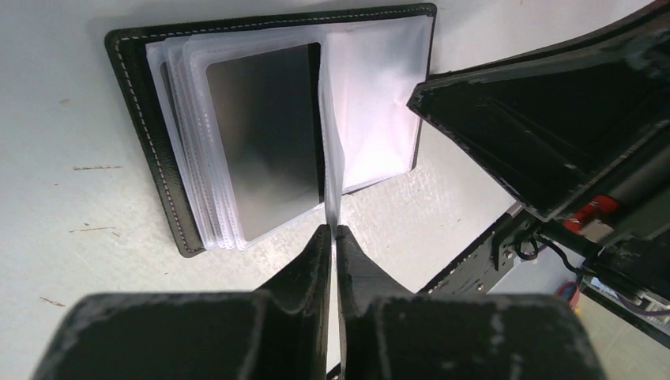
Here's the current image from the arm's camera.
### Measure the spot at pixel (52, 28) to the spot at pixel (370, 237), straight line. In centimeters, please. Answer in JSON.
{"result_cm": 21.0}

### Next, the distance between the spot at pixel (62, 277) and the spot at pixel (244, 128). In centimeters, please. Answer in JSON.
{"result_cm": 10.3}

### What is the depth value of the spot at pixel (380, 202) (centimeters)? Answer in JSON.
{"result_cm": 24.5}

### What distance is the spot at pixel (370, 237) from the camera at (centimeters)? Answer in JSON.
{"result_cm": 26.0}

